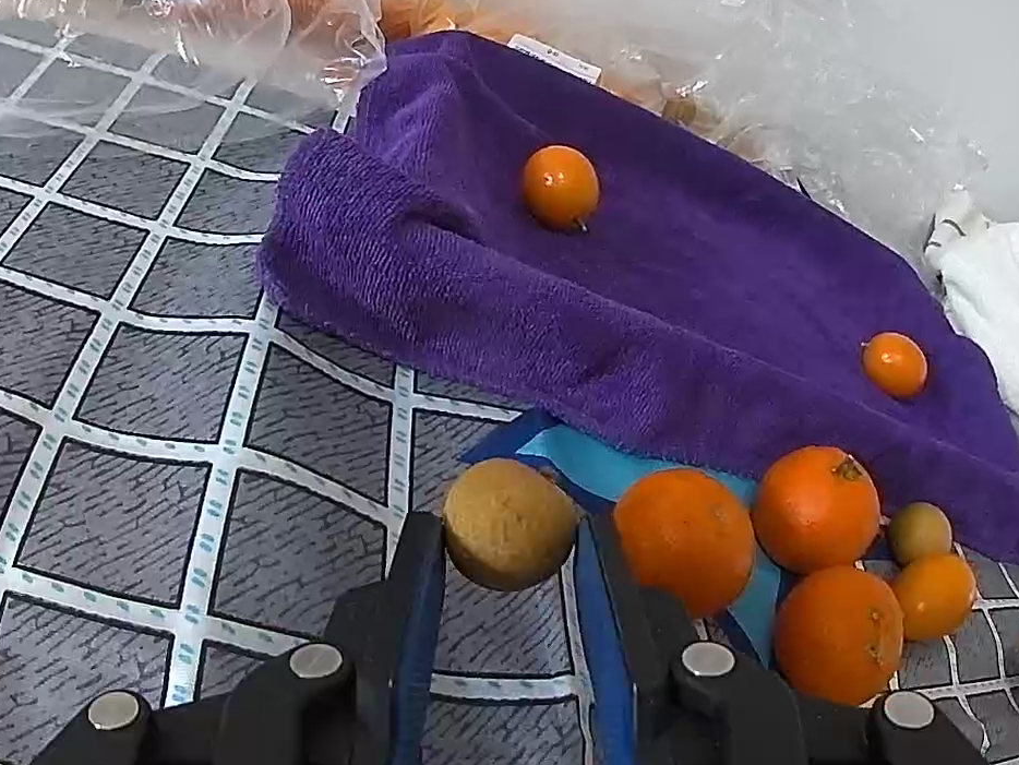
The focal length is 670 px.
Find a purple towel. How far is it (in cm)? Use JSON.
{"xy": [411, 252], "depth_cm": 16.2}
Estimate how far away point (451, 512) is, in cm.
11.7
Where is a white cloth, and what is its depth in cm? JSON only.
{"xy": [1006, 297], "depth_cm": 39.3}
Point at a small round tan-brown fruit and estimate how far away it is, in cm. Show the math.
Location: (508, 518)
Opposite edges: (445, 496), (566, 556)
Size in pixels = sqrt((566 - 445)^2 + (556 - 496)^2) = 135 px
Physical size ≈ 2.4 cm
Depth = focal length * physical size / size in pixels = 670 * 2.4 / 135 = 11.9 cm
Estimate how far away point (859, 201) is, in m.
0.46
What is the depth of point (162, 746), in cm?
6.2
